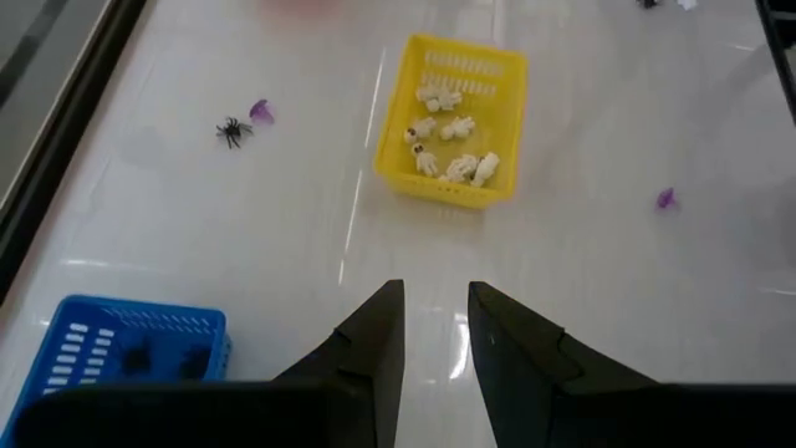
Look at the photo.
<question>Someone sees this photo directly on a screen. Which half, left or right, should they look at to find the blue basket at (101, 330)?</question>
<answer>left</answer>
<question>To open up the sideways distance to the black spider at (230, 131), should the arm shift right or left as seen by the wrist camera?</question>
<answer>right</answer>
